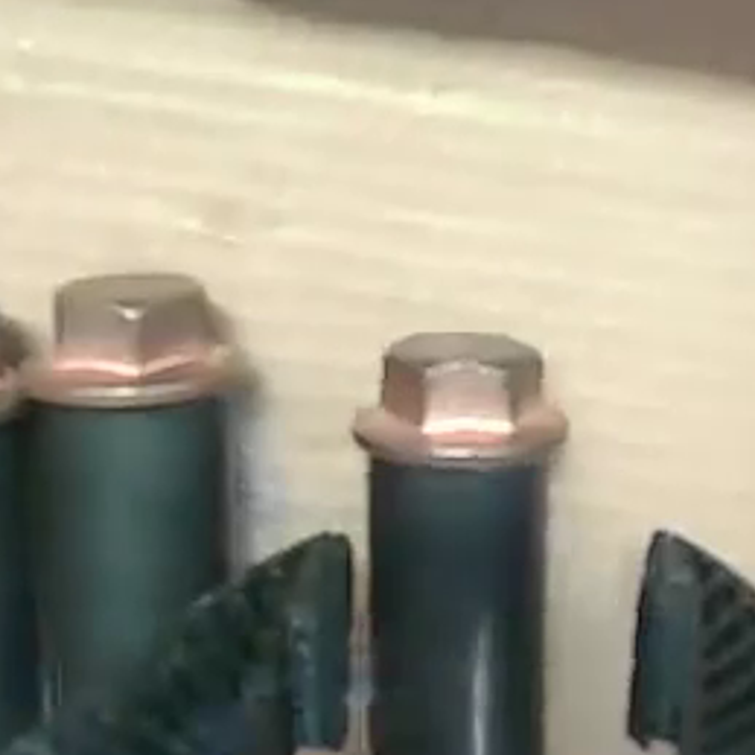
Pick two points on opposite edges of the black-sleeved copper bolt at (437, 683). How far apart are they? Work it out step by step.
Physical span ~ 1.6 cm
Edges: (374, 683), (540, 683)
Span in pixels = 540 - 374 = 166 px
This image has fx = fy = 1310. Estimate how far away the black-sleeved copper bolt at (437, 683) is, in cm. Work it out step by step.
Depth = focal length * physical span / span in pixels = 1310 * 1.6 / 166 = 12.6 cm
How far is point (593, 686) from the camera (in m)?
0.146
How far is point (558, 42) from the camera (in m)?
0.133
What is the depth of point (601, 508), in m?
0.142
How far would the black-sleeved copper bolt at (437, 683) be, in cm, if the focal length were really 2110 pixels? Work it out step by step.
Depth = focal length * physical span / span in pixels = 2110 * 1.6 / 166 = 20.3 cm
